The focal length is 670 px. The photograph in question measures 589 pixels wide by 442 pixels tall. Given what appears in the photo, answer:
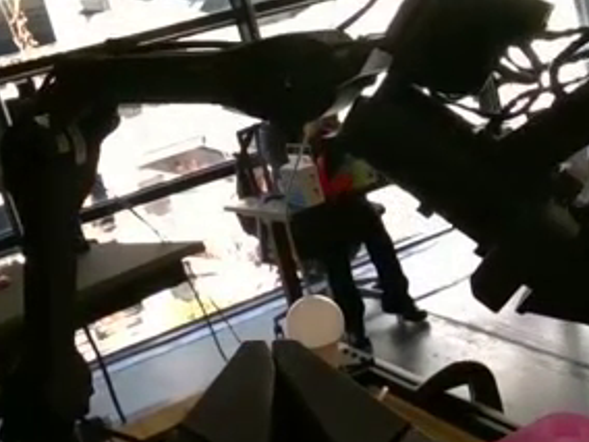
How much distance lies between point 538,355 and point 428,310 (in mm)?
796

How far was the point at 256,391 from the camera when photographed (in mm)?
82

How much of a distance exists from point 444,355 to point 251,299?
1.322 metres

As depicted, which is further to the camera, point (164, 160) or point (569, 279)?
point (164, 160)

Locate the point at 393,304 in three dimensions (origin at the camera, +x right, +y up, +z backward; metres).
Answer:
(0.483, -0.419, -3.439)

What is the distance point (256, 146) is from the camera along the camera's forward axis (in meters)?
3.480

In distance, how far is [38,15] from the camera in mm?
3475

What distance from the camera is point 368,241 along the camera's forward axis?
3.359m

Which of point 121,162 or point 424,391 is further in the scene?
point 121,162

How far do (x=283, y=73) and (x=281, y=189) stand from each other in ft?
7.243

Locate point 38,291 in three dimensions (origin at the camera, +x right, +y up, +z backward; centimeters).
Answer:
(-23.2, -6.4, -58.5)

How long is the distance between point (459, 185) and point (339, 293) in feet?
9.650

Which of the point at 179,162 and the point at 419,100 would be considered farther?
the point at 179,162

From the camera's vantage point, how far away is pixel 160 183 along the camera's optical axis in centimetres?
362.5

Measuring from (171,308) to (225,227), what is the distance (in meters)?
0.546

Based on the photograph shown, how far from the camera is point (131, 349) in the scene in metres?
3.650

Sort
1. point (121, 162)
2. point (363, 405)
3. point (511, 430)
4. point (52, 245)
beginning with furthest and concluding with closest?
point (121, 162) > point (511, 430) > point (52, 245) > point (363, 405)

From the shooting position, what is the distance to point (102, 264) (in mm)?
1227

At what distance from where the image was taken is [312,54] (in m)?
0.413

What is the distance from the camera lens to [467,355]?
9.302ft

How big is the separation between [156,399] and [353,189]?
1467 mm

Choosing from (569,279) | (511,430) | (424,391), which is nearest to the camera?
(569,279)

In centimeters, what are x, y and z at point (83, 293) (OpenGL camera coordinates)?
(-34.9, -12.0, -107.6)
